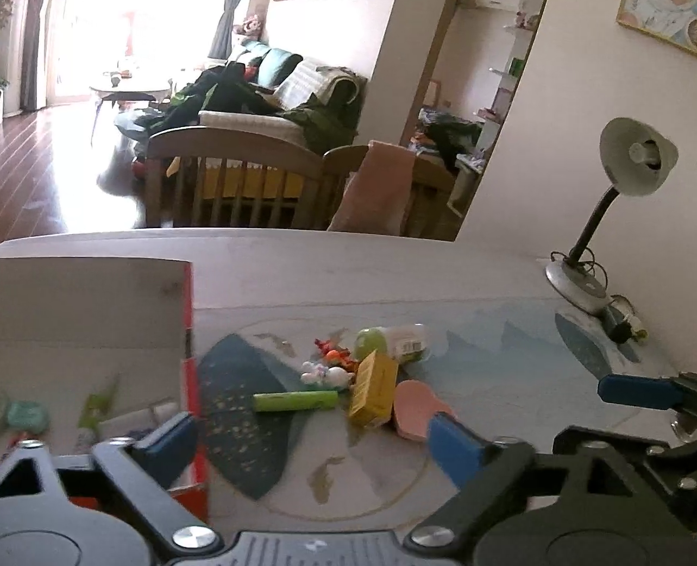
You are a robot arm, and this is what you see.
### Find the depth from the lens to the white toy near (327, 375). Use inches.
15.6

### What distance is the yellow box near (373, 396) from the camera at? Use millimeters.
364

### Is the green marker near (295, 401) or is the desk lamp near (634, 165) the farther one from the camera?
desk lamp

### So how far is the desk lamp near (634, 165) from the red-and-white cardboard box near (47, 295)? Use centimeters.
85.5

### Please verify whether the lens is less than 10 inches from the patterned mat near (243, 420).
nope

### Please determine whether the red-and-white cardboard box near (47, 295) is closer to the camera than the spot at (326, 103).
yep

